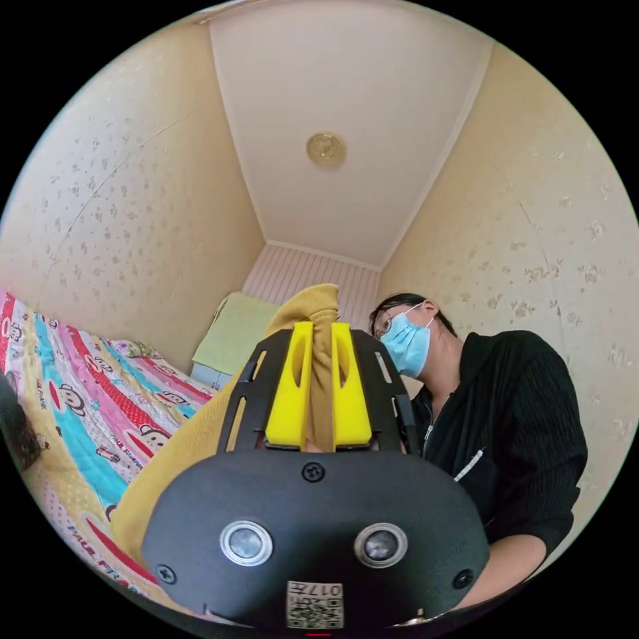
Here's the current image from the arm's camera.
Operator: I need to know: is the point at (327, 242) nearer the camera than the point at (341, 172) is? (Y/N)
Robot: N
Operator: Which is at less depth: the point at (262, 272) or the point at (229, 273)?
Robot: Going with the point at (229, 273).
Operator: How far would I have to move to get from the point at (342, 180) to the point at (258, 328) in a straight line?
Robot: Estimated: 2.37 m.
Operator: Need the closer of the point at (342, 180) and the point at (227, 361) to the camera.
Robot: The point at (342, 180), by the look of it.
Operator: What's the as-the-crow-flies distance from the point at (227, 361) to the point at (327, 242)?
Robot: approx 2.62 m
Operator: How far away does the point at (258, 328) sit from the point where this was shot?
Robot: About 2.69 m.
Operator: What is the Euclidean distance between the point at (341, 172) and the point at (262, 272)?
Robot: 2.21 m
